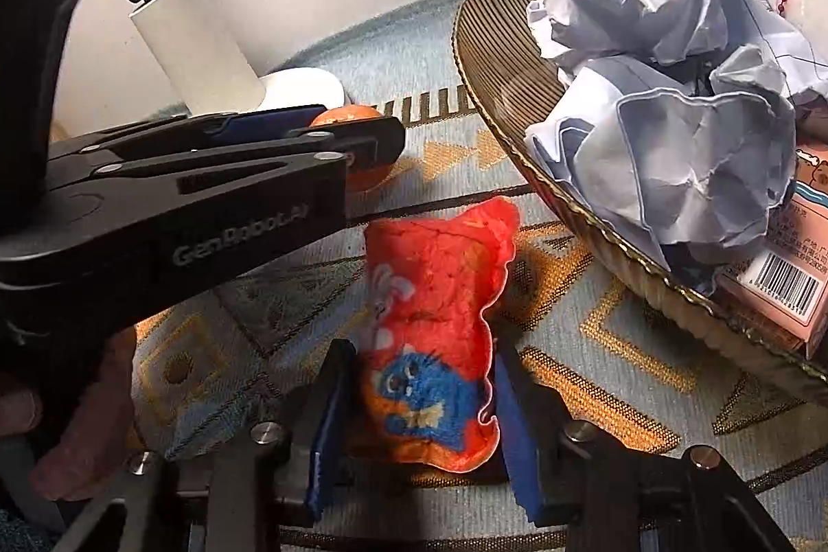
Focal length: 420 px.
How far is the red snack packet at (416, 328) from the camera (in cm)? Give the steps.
Real size ≈ 3.6 cm
Endpoints: (364, 324), (491, 336)
Apparent size = √((491 - 364)² + (336 - 324)²) = 128 px
Depth = focal length × real size / apparent size = 420 × 3.6 / 128 = 11.8 cm
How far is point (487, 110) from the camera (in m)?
0.093
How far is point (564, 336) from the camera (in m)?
0.129
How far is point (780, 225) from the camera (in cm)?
7.8
